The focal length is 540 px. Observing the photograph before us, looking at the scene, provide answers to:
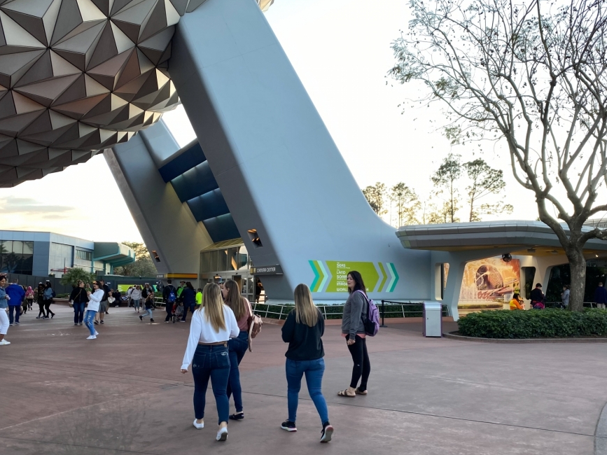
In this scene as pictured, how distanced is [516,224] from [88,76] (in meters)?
17.7

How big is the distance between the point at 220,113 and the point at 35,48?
6.75 meters

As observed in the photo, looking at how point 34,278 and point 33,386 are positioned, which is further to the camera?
point 34,278

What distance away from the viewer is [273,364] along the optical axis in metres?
10.7

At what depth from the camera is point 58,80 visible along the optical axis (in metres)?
19.5

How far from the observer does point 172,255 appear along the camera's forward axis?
3704 centimetres

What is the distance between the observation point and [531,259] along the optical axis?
107 feet

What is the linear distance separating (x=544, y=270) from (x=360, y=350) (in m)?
27.4

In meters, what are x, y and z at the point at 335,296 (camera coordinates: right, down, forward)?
(1.39, 3.04, 23.77)

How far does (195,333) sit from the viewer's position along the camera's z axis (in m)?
5.72

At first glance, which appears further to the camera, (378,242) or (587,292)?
(587,292)

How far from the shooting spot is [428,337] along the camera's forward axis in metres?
16.6

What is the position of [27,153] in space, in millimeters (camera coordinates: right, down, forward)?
(-12857, -3428, 25976)

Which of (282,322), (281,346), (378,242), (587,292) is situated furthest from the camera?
(587,292)

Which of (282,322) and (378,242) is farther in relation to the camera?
(378,242)

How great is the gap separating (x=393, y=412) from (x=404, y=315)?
18.1 meters

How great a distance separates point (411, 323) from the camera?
23.0 m

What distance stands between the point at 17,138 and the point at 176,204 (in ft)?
46.4

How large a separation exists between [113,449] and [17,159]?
25028mm

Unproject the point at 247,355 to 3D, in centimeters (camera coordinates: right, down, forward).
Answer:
(-123, 284, 1194)

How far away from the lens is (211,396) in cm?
766

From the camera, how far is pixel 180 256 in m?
37.4

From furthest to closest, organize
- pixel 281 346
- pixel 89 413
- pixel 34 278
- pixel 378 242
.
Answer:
pixel 34 278
pixel 378 242
pixel 281 346
pixel 89 413
